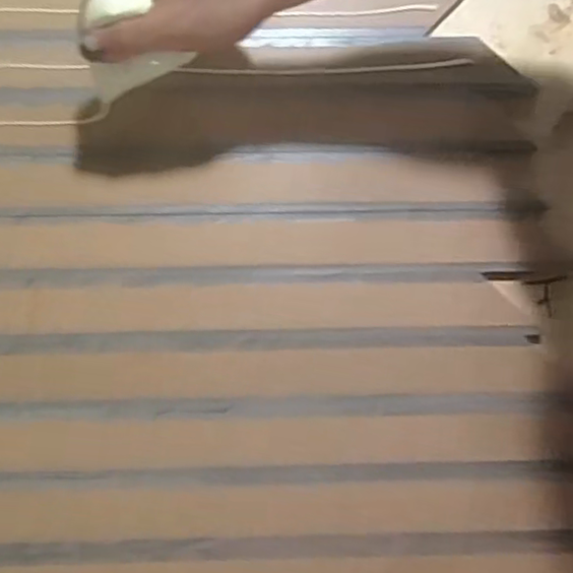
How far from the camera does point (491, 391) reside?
46.1 cm

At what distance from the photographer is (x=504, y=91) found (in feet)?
1.615

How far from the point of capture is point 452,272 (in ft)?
1.536

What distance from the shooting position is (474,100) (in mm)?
487

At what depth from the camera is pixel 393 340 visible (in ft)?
1.495

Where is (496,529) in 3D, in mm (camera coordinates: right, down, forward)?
(135, 159, 452)

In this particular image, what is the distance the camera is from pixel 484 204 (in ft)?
1.563

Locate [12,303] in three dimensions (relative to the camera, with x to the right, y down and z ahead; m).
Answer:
(-0.192, 0.011, 0.422)

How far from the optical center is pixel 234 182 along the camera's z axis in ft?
1.481

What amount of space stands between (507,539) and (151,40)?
39.5cm

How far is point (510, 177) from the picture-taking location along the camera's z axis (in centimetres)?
48.4

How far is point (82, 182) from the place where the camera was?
17.04 inches

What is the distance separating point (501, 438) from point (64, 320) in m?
0.308

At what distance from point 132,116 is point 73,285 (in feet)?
0.427

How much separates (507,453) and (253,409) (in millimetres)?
173

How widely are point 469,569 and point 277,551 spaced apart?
128mm

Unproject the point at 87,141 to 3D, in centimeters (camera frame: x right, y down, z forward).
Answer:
(-14.6, -10.6, 43.9)

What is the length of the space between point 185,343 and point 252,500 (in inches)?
4.45
